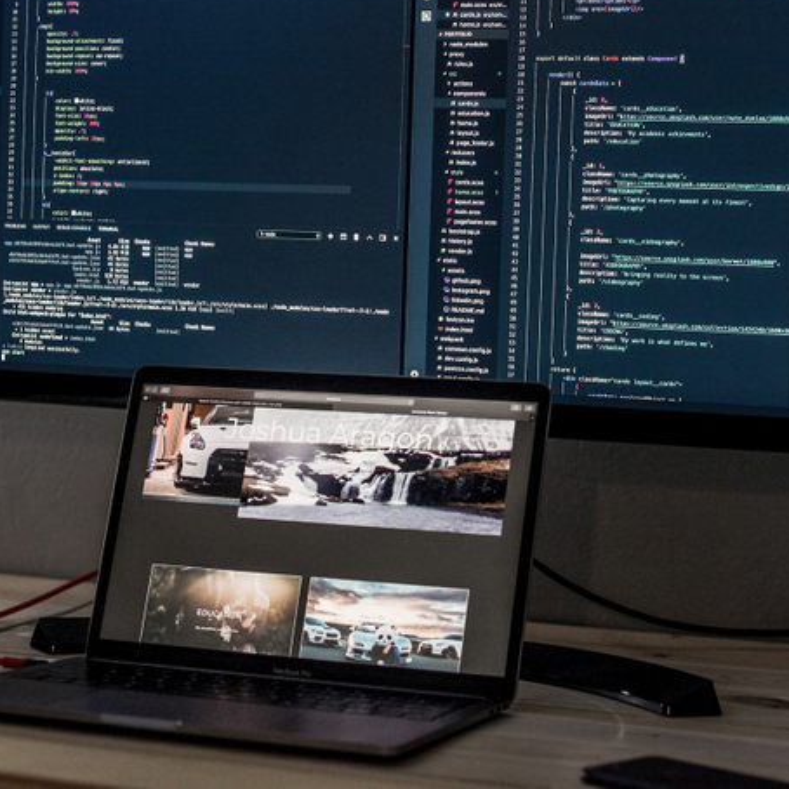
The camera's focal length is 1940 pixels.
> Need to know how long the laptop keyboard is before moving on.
~0.28m
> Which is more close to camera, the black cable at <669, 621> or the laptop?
the laptop
